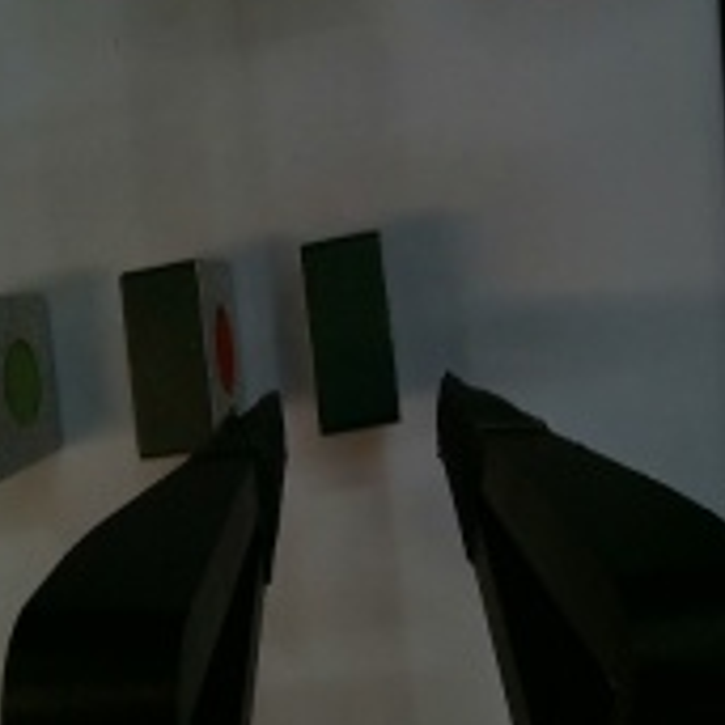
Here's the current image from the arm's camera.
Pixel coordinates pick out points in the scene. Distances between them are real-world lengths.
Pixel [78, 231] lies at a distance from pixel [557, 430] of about 151 mm.
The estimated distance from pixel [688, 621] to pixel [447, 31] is 150 mm.
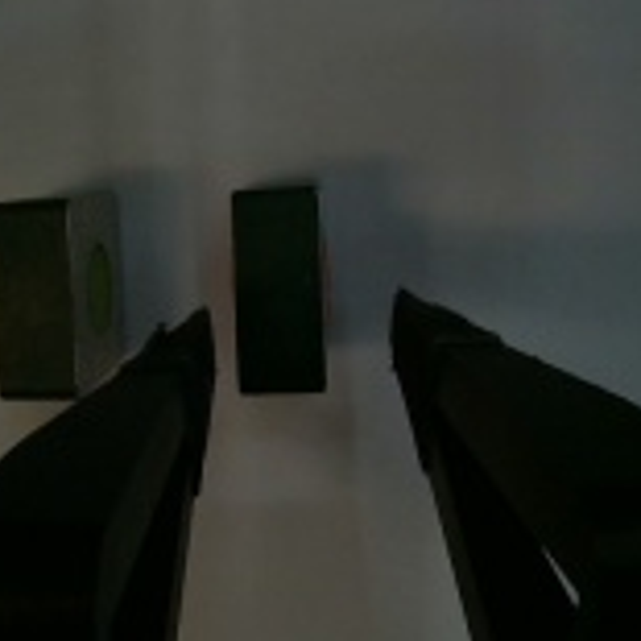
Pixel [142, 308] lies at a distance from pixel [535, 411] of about 123 mm.
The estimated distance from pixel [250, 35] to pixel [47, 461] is 117 mm.
